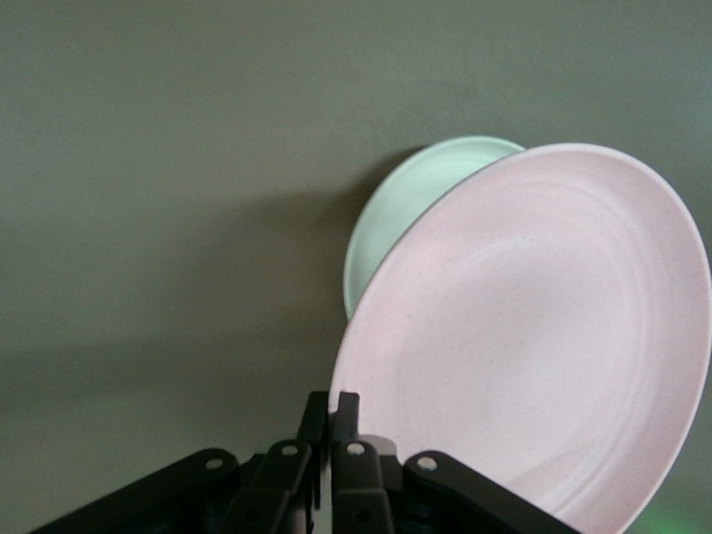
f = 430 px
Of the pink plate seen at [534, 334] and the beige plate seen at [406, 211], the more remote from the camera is the beige plate.
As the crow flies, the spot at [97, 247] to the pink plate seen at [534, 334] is 24.8 centimeters.
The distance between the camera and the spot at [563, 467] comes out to 20.4 centimeters.
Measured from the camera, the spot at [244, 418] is 31.2 centimeters away.
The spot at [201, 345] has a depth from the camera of 29.0 centimeters.
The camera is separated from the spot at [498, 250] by 17.1 centimeters.
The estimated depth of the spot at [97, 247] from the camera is 25.7 centimeters.
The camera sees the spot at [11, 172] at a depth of 23.6 centimeters.
